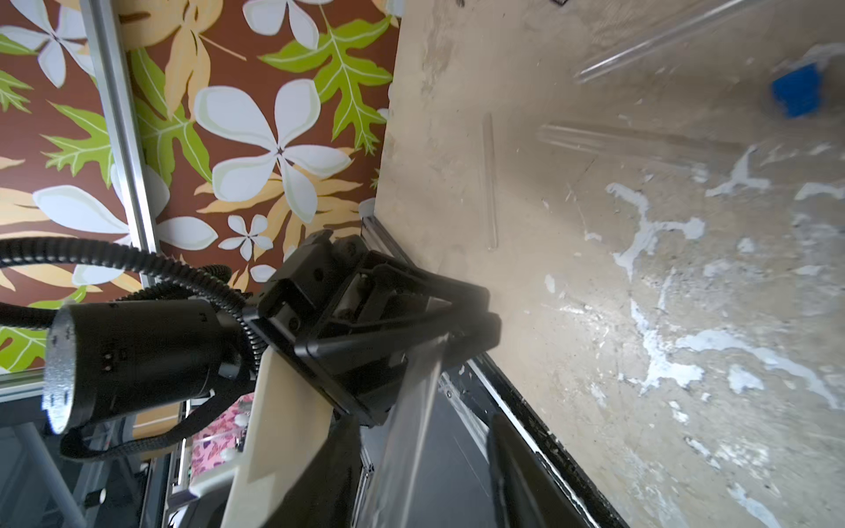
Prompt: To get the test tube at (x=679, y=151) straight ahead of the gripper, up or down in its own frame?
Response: The gripper should go up.

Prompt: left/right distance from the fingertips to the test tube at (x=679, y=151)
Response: Maybe 18 cm to the right.

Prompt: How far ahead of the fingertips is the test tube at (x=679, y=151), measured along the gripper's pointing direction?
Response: Close to 15 cm.

